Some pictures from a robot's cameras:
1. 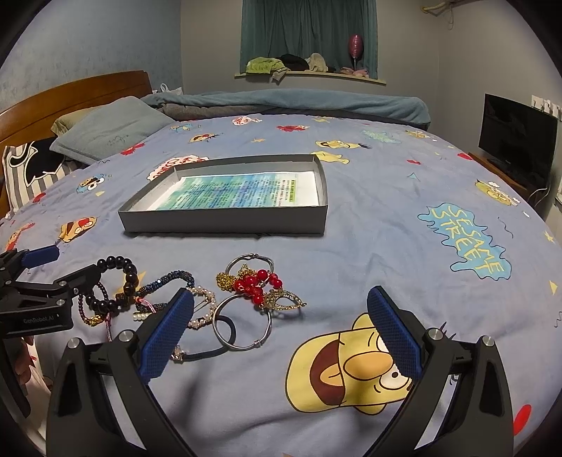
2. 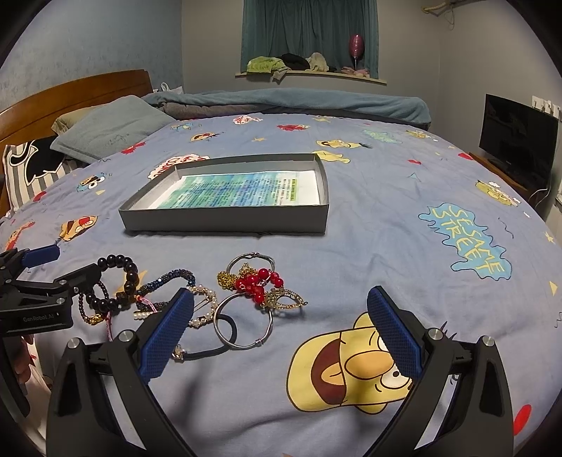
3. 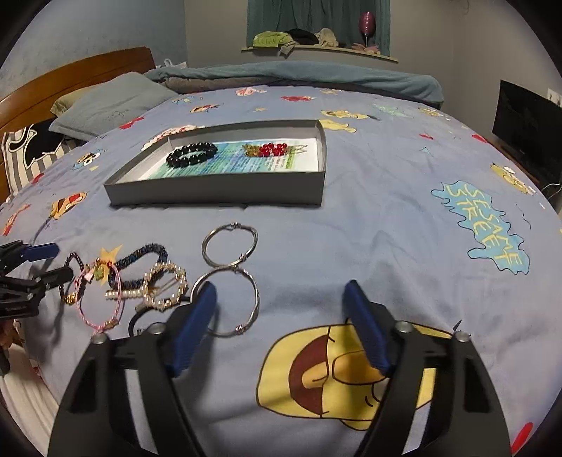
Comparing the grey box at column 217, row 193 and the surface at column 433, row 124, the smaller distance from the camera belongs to the grey box at column 217, row 193.
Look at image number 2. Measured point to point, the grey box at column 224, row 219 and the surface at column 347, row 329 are 17 cm apart.
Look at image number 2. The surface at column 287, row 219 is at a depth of 24 cm.
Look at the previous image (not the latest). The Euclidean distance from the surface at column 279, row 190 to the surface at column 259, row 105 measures 99 cm.
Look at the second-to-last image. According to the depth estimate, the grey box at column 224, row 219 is 24 cm from the camera.
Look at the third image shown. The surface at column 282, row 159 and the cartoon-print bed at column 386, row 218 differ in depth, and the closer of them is the cartoon-print bed at column 386, row 218.
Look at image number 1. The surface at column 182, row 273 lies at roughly 20 cm from the camera.
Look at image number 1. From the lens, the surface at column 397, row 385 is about 10 cm away.
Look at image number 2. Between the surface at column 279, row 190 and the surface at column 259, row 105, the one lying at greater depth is the surface at column 259, row 105.
